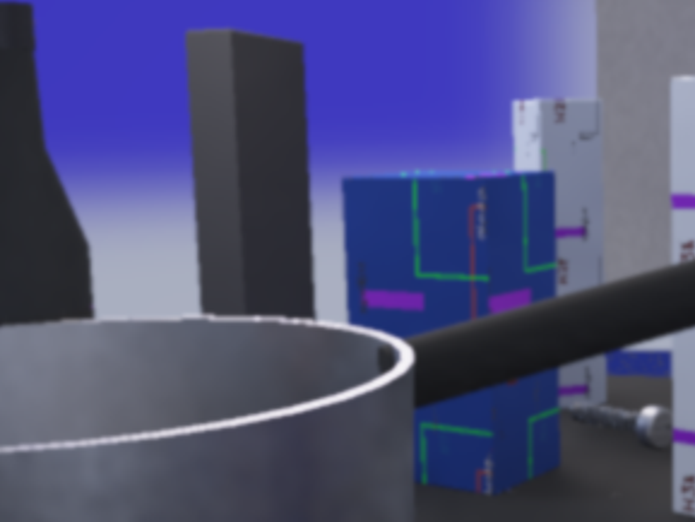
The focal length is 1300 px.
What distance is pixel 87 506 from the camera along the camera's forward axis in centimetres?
28.3

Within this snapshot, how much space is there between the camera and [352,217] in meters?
0.671

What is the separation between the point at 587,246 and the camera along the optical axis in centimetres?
81.5

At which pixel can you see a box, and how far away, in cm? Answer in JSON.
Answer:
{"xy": [455, 275], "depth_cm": 63.3}

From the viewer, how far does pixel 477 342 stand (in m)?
0.397

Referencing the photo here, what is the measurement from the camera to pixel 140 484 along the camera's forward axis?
286 millimetres

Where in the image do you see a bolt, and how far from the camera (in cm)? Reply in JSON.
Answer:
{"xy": [645, 424], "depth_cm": 70.1}

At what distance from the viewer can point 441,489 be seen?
649 mm

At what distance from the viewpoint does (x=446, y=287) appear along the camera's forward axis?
63.8 centimetres
